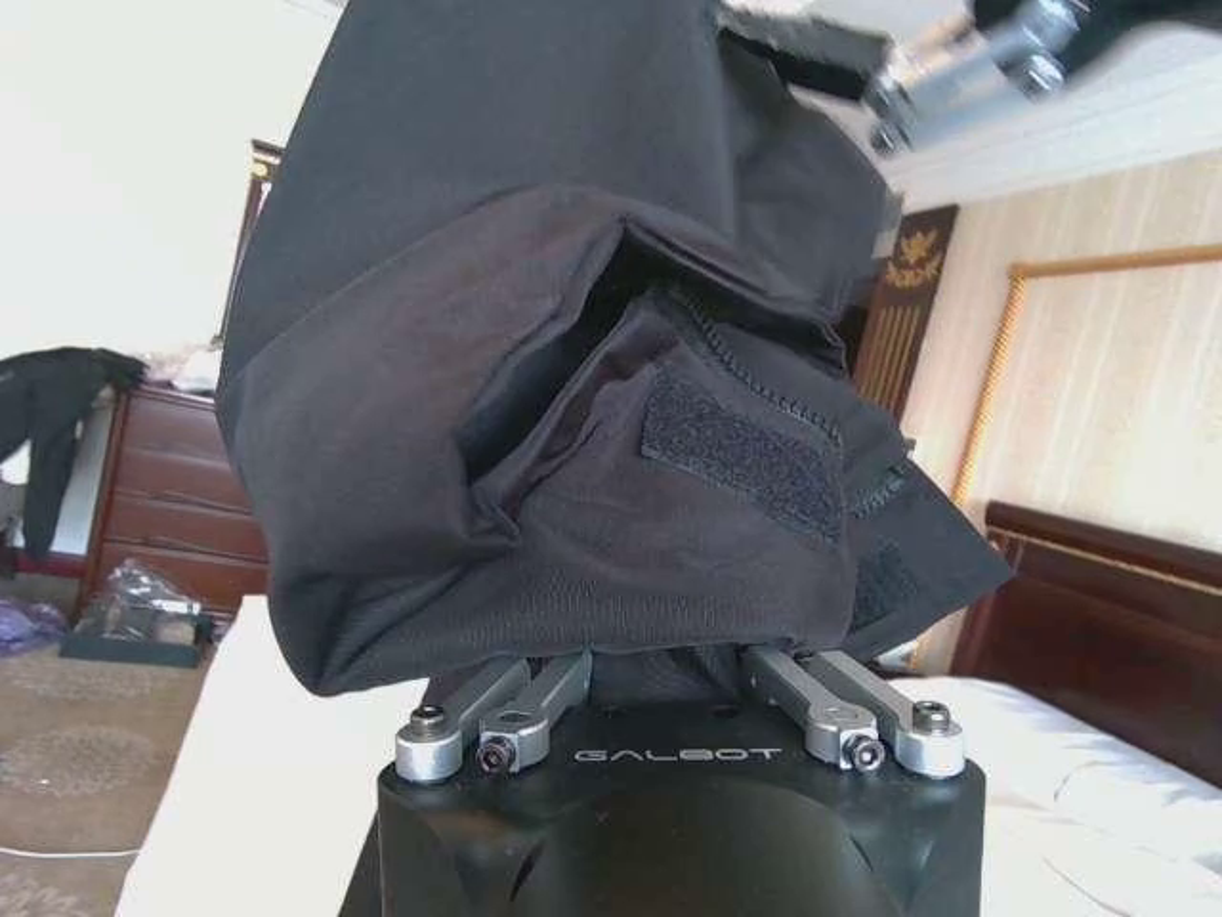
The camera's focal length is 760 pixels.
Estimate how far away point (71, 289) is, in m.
2.894
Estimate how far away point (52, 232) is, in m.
2.848
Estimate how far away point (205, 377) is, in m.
2.702
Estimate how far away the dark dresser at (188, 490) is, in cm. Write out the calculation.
Actual size: about 68.0 cm
Edge pixels: (174, 580), (204, 398)
Size in the image = sqrt((204 - 174)^2 + (580 - 398)^2) = 184 px
Depth = focal length * actual size / size in the image = 760 * 68.0 / 184 = 280.9 cm
